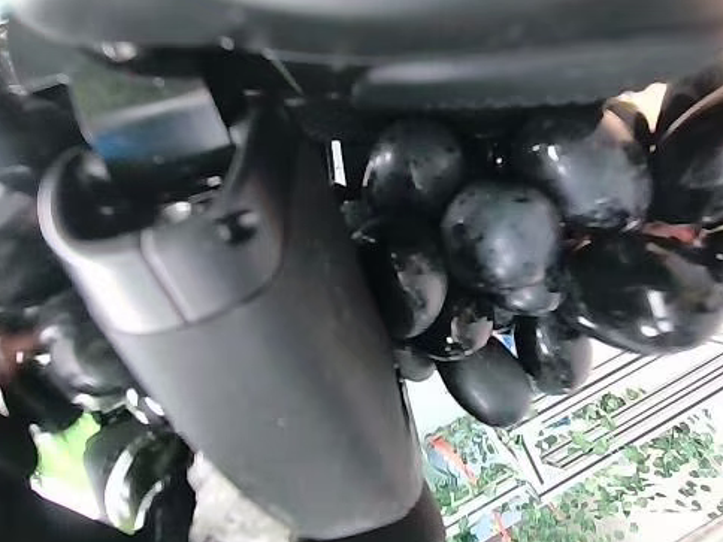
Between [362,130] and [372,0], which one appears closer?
[372,0]

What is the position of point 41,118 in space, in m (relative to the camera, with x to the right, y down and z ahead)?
(-0.055, -0.026, 0.079)

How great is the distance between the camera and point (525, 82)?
5.4cm

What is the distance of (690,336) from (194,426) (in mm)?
85

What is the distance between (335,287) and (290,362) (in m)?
0.012

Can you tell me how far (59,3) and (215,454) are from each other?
2.42 inches

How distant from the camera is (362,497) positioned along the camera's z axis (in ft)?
0.256

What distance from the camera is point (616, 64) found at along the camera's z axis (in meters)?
0.050

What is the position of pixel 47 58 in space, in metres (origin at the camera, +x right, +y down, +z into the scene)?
(-0.036, -0.025, 0.053)

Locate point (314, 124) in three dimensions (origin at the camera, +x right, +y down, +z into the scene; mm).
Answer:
(-8, -23, 71)

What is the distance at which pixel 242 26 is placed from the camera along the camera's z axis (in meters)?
0.046

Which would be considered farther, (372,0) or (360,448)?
(360,448)

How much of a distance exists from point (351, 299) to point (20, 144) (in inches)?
2.55

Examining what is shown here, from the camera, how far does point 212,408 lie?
0.212ft

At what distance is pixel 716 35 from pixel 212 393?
0.244 feet

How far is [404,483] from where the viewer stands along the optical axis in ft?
0.274

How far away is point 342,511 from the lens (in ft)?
0.255

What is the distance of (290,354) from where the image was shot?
2.42 inches

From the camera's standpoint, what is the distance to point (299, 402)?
6.5 cm

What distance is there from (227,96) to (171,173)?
1.2 centimetres

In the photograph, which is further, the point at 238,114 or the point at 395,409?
the point at 395,409
